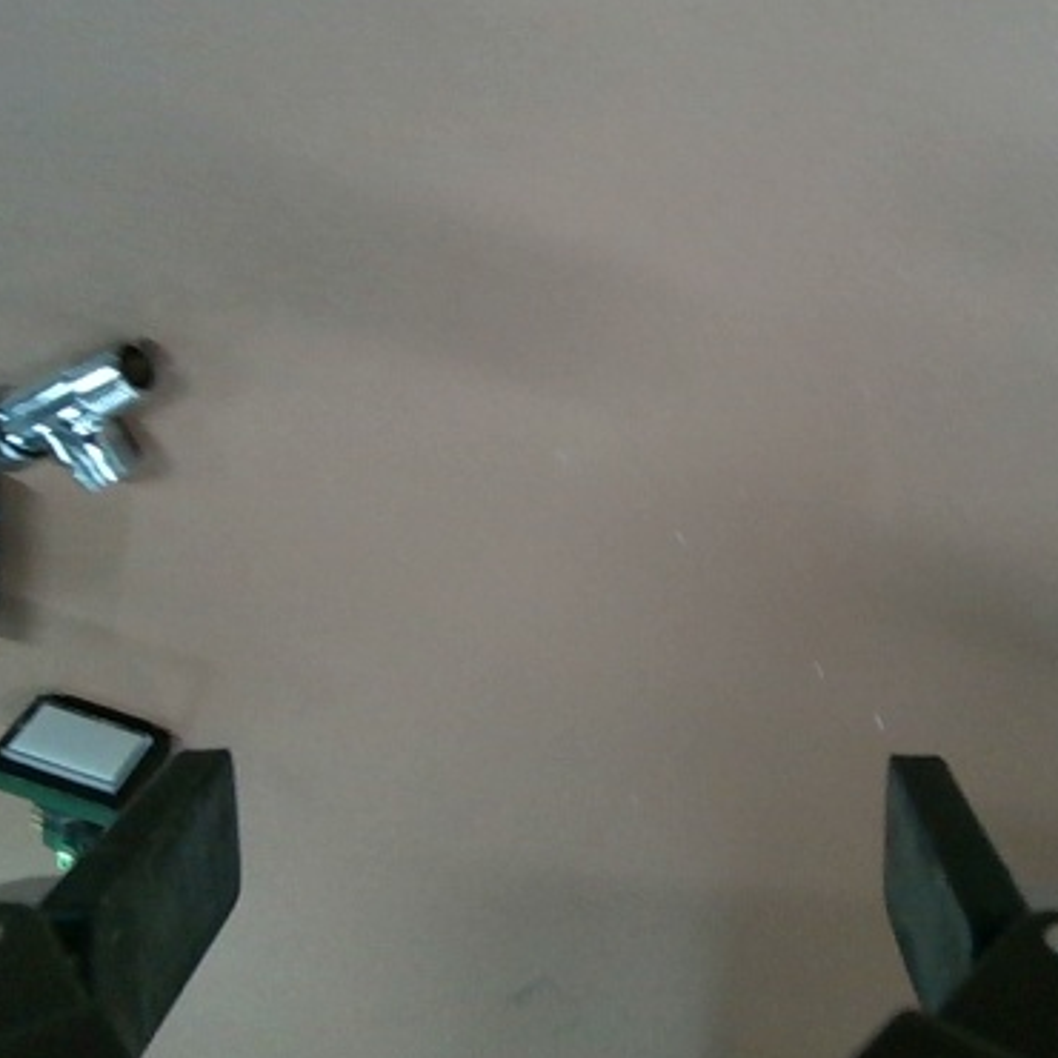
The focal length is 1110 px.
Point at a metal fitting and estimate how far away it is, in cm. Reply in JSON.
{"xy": [64, 416], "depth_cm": 31.9}
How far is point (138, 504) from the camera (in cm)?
35.1
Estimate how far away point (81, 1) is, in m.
0.29
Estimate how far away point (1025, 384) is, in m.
0.29
